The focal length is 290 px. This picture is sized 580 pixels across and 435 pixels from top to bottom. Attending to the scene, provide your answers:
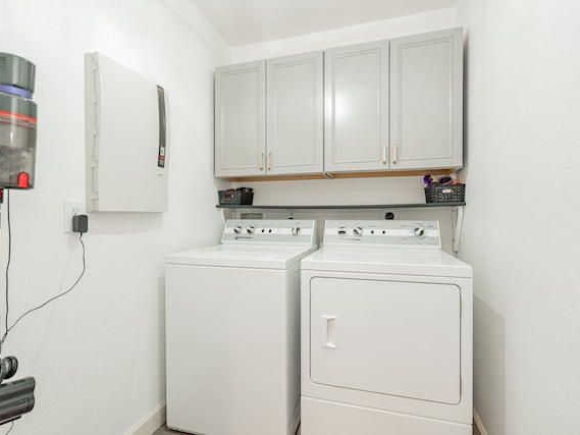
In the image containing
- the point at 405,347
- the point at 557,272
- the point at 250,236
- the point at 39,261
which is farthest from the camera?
the point at 250,236

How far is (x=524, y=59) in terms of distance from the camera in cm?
106

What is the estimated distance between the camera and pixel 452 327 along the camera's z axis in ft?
4.11

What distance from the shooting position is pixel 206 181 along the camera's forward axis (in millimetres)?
2181

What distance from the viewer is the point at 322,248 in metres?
2.06

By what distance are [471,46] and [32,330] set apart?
257 cm

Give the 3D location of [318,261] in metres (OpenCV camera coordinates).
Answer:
(0.15, 0.22, 1.45)

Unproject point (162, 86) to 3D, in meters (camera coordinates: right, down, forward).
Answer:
(-0.76, -0.78, 1.72)

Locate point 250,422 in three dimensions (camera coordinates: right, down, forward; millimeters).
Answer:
(-202, 1046, 1470)

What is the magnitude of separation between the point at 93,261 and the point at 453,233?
2206 mm

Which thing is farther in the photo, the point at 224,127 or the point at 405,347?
the point at 224,127

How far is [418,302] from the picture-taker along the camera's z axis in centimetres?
129

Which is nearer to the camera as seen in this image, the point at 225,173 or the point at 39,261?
the point at 39,261

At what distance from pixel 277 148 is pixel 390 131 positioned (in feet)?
2.58

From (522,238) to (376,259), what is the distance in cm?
61

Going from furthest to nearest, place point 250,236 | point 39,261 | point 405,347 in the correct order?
point 250,236 → point 405,347 → point 39,261

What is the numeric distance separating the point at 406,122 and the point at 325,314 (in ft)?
4.28

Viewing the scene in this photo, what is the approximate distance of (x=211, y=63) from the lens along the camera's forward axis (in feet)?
7.35

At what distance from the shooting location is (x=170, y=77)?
5.88 ft

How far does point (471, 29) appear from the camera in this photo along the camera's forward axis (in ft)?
5.53

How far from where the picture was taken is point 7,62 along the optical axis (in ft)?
2.39

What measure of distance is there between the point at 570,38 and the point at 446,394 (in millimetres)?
1374

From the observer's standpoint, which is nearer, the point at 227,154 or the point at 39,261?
the point at 39,261
